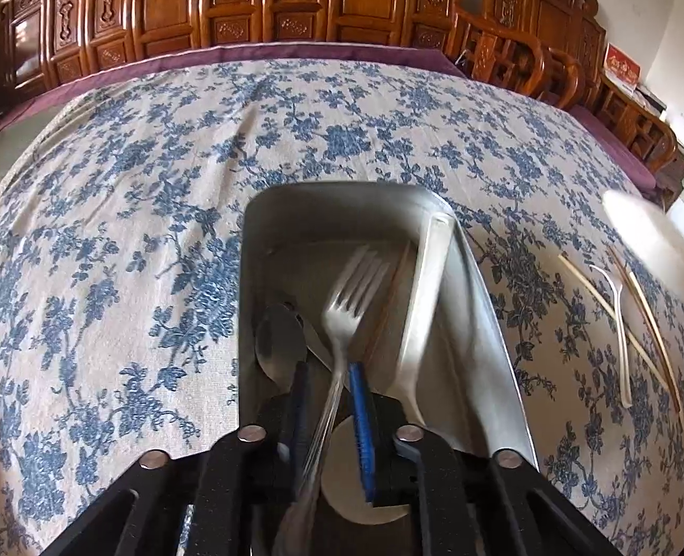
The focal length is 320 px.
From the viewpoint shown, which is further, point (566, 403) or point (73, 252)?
point (73, 252)

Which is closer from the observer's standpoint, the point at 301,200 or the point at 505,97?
the point at 301,200

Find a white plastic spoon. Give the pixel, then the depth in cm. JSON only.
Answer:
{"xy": [424, 301], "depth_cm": 16.4}

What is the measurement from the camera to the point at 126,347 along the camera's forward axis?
16.6 cm

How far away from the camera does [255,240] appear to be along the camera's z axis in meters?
0.184

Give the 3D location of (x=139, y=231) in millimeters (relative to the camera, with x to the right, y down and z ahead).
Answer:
(-159, -38, 218)

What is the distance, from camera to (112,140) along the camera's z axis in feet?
0.962

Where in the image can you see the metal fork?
[345, 312]

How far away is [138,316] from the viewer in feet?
0.589

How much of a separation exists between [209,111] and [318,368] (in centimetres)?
33.4

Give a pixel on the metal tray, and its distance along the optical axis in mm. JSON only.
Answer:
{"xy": [495, 354], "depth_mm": 144}

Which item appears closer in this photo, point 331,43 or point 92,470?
point 92,470

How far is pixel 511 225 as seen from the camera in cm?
26.9

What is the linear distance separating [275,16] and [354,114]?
88.1cm

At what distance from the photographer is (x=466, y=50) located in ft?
2.734

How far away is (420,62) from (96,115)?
0.901 metres

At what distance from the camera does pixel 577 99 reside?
22.87 inches

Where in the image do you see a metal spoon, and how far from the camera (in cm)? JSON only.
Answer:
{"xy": [279, 344], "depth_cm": 17.0}

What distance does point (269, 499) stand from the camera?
59 mm

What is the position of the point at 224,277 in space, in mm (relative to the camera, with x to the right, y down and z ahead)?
(-77, -1, 204)

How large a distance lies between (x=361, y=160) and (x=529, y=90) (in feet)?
2.112
